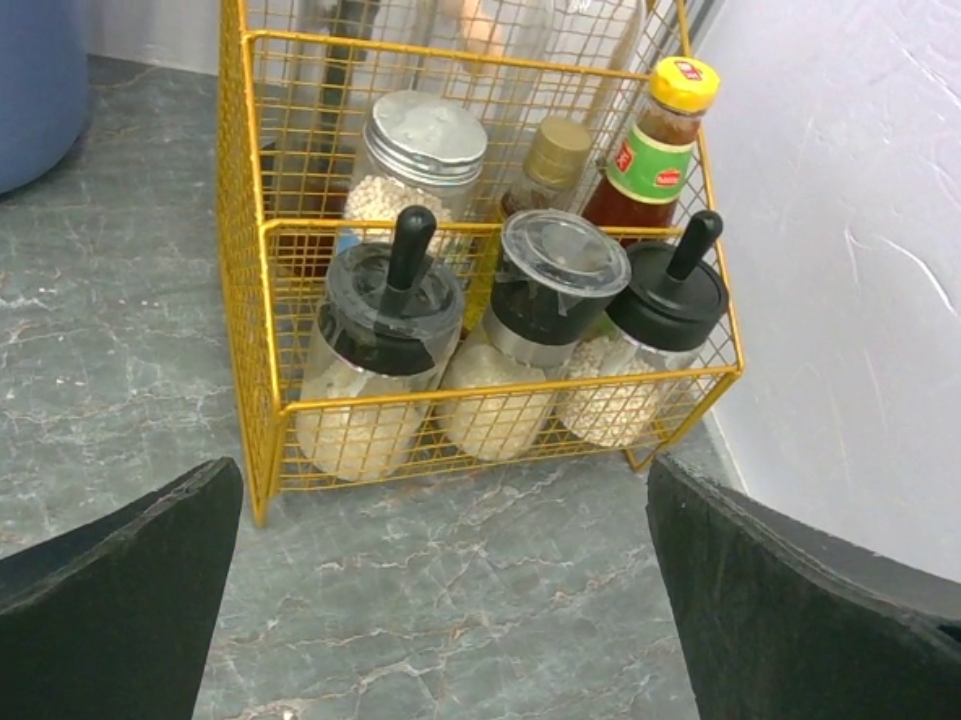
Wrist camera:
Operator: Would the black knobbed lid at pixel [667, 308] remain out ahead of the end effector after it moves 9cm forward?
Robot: Yep
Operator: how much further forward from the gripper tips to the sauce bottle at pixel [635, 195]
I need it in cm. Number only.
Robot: 24.1
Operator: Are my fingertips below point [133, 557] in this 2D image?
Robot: Nope
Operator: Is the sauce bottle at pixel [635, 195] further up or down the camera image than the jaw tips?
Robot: Up
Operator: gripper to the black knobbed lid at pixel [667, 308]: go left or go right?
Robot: right
